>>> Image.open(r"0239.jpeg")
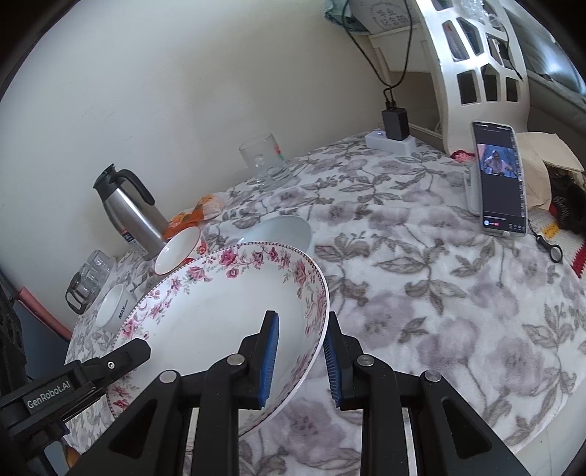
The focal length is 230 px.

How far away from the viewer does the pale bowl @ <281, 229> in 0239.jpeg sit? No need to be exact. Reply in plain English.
From where the picture was taken, the pale bowl @ <281, 229> in 0239.jpeg is about 12 inches away.
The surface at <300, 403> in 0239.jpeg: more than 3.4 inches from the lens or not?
yes
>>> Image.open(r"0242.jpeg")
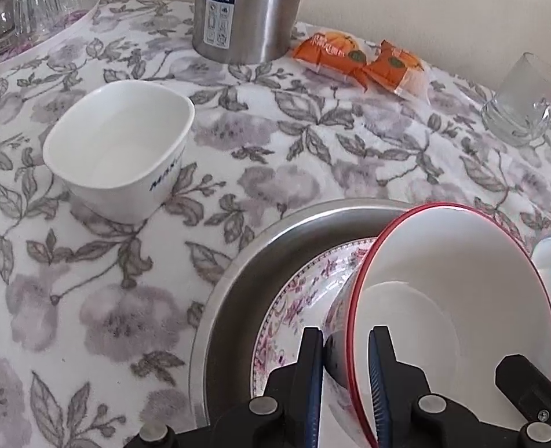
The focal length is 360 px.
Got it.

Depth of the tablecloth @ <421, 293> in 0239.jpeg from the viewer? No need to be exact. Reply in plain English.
The tablecloth @ <421, 293> in 0239.jpeg is at a depth of 8 inches.
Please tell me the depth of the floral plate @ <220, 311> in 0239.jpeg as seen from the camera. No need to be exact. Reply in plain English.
From the lens, the floral plate @ <220, 311> in 0239.jpeg is about 7 inches away.
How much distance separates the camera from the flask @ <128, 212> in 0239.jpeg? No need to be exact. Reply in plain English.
The flask @ <128, 212> in 0239.jpeg lies at roughly 17 inches from the camera.
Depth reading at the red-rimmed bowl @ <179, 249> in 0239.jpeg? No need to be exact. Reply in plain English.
The z-distance from the camera to the red-rimmed bowl @ <179, 249> in 0239.jpeg is 16 inches.
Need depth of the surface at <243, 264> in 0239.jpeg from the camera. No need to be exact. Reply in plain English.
The estimated depth of the surface at <243, 264> in 0239.jpeg from the camera is 8 inches.
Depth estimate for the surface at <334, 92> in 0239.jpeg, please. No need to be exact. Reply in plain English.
The surface at <334, 92> in 0239.jpeg appears at a camera distance of 19 inches.
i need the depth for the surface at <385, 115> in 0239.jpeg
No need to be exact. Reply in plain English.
The camera depth at the surface at <385, 115> in 0239.jpeg is 14 inches.
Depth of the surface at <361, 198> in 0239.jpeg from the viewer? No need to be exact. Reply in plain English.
The camera sees the surface at <361, 198> in 0239.jpeg at a depth of 14 inches.
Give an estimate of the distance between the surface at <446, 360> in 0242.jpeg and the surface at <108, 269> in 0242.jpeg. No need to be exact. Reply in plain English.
The distance from the surface at <446, 360> in 0242.jpeg to the surface at <108, 269> in 0242.jpeg is 9 inches.
